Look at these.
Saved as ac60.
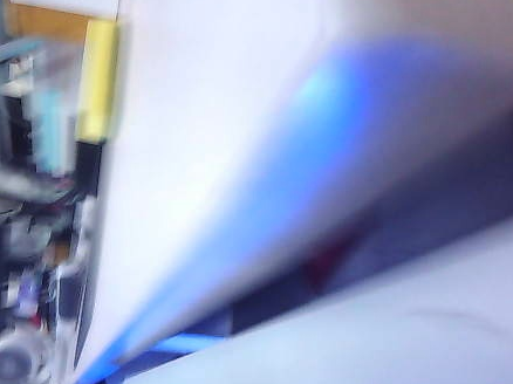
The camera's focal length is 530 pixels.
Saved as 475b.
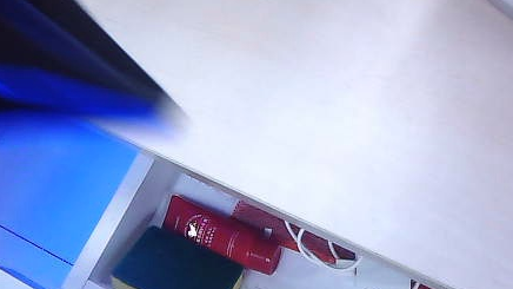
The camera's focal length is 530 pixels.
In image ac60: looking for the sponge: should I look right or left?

left

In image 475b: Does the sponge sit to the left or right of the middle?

left

